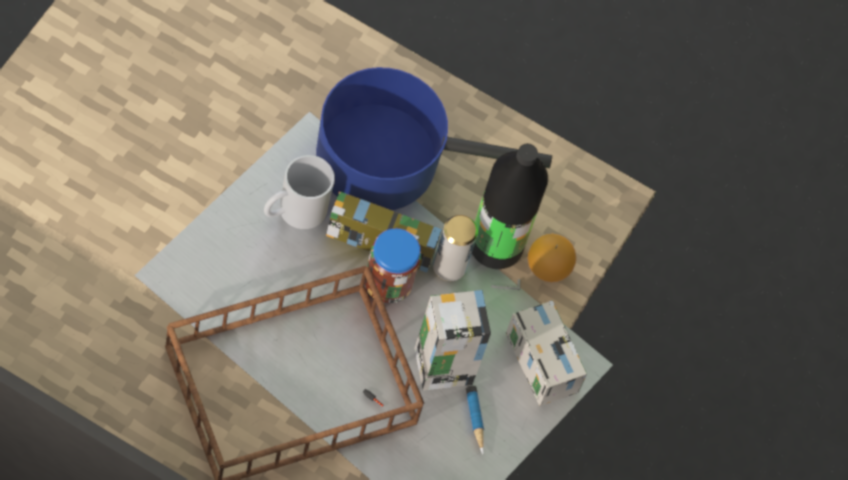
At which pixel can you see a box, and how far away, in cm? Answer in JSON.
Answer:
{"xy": [546, 353], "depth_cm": 440.2}

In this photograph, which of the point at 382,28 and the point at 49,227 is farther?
the point at 382,28

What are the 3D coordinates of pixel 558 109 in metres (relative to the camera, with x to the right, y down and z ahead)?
(0.262, -0.254, 5.616)

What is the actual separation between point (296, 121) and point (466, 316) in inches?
20.51

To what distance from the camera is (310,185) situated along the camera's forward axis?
178.99 inches

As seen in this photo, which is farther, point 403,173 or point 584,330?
point 584,330

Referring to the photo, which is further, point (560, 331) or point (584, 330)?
point (584, 330)

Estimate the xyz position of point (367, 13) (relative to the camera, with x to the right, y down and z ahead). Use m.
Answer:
(-0.111, -0.444, 5.657)

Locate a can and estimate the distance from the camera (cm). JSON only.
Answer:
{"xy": [455, 247], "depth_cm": 440.7}

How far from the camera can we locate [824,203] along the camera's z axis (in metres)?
5.600

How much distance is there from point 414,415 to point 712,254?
50.41 inches

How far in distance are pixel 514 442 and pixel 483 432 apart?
51 millimetres

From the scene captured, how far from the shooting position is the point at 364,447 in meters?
4.374

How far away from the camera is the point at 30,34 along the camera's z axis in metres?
4.616

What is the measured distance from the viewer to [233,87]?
462.1 centimetres

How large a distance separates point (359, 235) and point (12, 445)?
0.628m

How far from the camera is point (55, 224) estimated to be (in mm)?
4473

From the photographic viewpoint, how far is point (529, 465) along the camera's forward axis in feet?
17.307

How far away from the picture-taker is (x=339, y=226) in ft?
14.704
